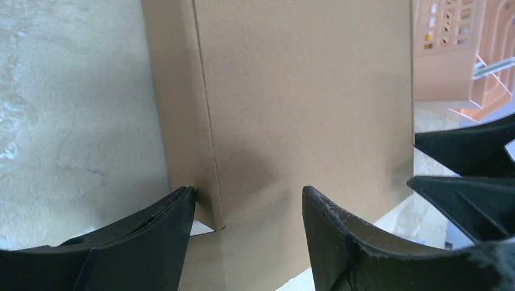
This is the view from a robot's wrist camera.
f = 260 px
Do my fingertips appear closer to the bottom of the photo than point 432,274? No
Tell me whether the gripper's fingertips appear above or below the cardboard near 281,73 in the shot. Below
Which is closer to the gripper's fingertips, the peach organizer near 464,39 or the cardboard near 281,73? The cardboard
